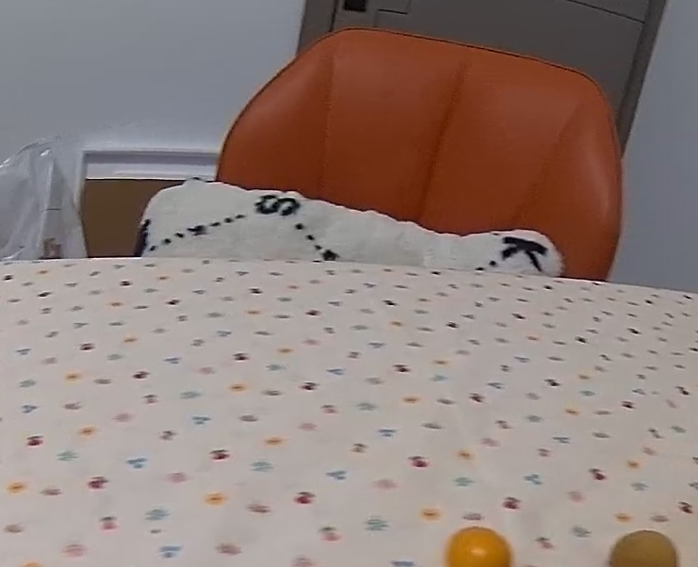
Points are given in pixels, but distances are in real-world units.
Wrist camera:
Judging from the image, how far is the point at [282, 302] from the point at [584, 169]?
about 43.9 centimetres
Out of the point at [597, 35] and the point at [584, 169], which is closer in?
the point at [584, 169]
From this vantage point, how far off is the point at [56, 37]?
about 150.4 centimetres
Find the distance between the point at [597, 35] and the point at [52, 182].
about 134.1 centimetres
camera to the point at [52, 182] longer than camera to the point at [409, 461]? Answer yes or no.
yes
Quick check: how far is the point at [409, 461] from the point at [387, 105]?
about 61.4 centimetres
distance from camera to the point at [282, 302]?
about 44.7 centimetres
How much distance separates the camera from the point at [387, 105]?
about 84.2 centimetres
